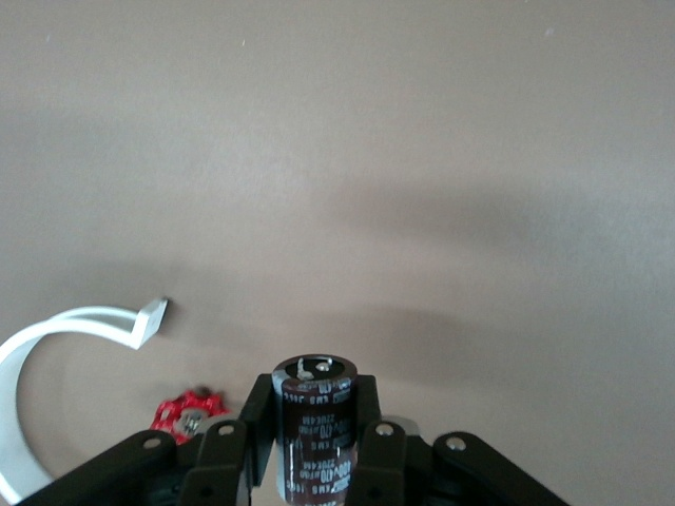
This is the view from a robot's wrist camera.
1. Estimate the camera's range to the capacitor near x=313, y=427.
0.135 m
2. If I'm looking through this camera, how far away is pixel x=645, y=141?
0.234 m
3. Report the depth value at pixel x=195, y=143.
0.253 m
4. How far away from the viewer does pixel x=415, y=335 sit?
0.264 m
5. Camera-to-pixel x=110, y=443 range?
0.294 m
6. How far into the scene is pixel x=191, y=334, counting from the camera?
0.275 m
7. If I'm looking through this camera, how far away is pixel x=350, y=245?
0.257 m
